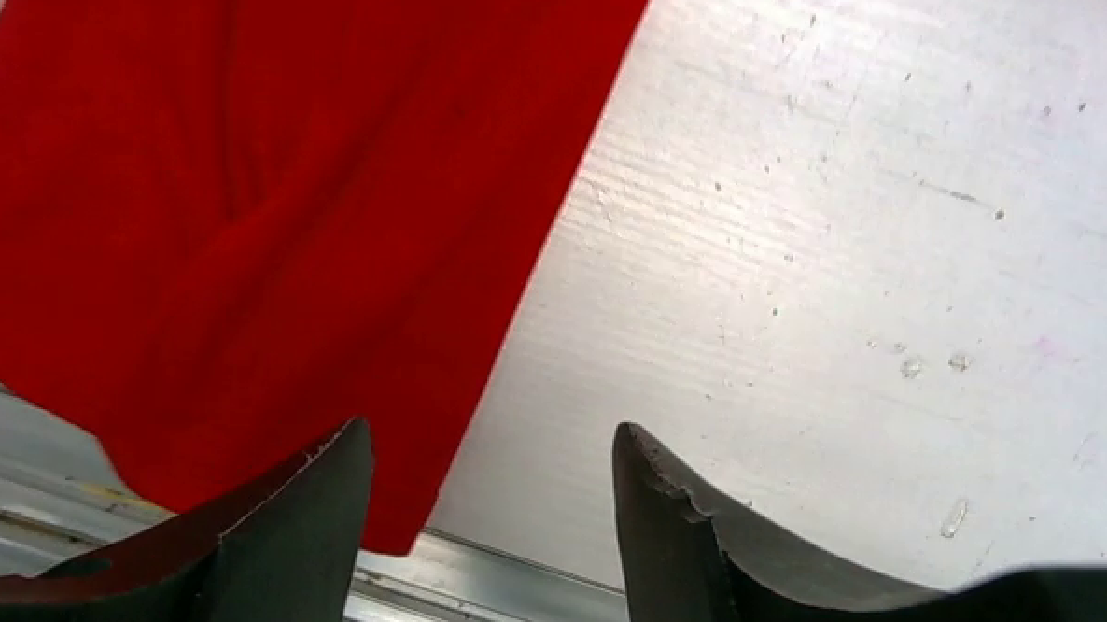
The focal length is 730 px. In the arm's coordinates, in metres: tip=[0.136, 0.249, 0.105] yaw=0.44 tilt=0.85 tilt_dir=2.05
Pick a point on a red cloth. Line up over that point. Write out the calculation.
Red cloth: at (249, 172)
Where the gripper would land: (515, 400)
Error right in the picture ≈ -0.082 m
Error up in the picture ≈ 0.071 m
Picture right, in the arm's axes = (cos(yaw), sin(yaw)) = (cos(0.44), sin(0.44)) = (0.905, 0.426)
Picture up, in the arm's axes = (-sin(yaw), cos(yaw)) = (-0.426, 0.905)
Move = error right · picture right + error up · picture up = -0.082 · (0.905, 0.426) + 0.071 · (-0.426, 0.905) = (-0.104, 0.029) m
Target = tip + move = (0.136, 0.249) + (-0.104, 0.029) = (0.032, 0.278) m
Length of the move = √((-0.104)² + 0.029²) = 0.108 m
Lined up before moving (within 0.02 m)? 0.108 ≥ 0.02, so no
